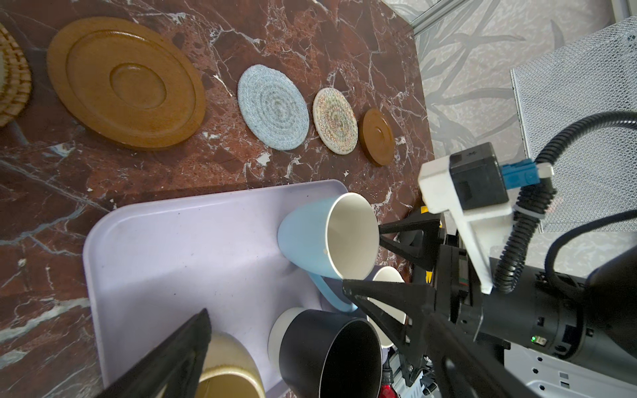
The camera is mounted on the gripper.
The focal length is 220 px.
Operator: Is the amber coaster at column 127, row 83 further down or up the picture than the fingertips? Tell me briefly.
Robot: In the picture, the amber coaster at column 127, row 83 appears further up.
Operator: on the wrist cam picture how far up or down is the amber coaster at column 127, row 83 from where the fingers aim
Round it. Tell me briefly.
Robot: Estimate: 8 centimetres up.
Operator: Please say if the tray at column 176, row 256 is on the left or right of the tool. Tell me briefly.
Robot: Confirmed: left.
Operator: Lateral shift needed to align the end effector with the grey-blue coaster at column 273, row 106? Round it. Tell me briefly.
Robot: Approximately 6 centimetres left.
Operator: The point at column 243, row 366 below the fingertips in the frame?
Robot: Yes.
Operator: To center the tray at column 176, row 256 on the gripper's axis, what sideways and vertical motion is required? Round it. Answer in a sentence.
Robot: Go 13 centimetres left and 5 centimetres down.
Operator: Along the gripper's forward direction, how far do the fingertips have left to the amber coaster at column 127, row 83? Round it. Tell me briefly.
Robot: Still 16 centimetres.
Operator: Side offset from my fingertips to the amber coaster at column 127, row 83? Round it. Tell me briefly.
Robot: About 17 centimetres left.
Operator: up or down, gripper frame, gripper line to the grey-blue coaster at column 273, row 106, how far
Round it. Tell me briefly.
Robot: Should be 6 centimetres up.
